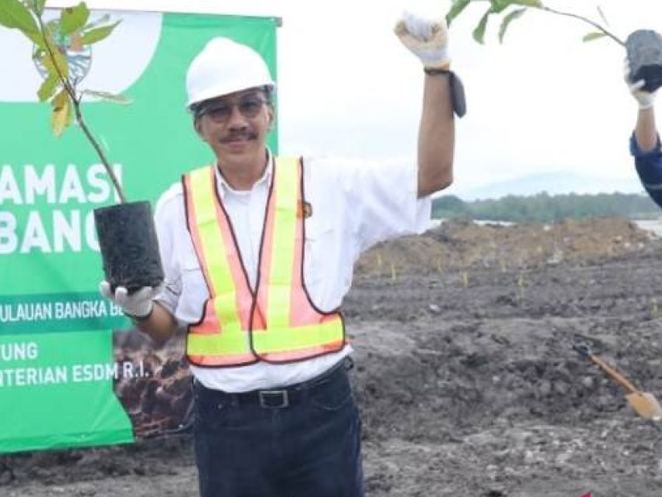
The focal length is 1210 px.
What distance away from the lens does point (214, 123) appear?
3.35 metres

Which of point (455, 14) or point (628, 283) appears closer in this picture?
point (455, 14)

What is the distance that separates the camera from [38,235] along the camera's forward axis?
6199mm

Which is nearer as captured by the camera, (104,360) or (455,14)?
(455,14)

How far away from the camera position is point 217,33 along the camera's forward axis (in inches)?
250

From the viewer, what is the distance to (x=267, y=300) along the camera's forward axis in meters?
3.29

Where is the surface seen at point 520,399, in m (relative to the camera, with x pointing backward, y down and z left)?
(-8.78, 1.10, -1.38)

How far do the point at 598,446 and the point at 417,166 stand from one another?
466 cm

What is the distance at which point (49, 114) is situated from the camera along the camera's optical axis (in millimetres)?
6212

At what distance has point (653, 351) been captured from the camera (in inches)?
390

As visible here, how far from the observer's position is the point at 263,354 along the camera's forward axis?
3267 mm

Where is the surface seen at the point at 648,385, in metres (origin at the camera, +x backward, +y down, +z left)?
(-9.24, 1.05, -2.44)

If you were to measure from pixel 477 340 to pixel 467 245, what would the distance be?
66.0 feet

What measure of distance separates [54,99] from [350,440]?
130cm

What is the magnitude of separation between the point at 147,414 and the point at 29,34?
3.47m

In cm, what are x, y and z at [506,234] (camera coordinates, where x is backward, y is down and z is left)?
(-3095, -37, -451)

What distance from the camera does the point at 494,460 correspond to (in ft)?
23.7

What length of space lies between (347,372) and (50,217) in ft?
10.3

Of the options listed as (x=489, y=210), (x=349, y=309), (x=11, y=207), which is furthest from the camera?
(x=489, y=210)

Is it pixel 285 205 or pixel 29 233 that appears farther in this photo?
pixel 29 233

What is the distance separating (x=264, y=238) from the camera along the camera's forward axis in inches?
131

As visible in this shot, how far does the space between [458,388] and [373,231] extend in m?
5.62

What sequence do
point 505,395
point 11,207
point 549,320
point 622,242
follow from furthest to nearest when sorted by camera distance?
point 622,242
point 549,320
point 505,395
point 11,207
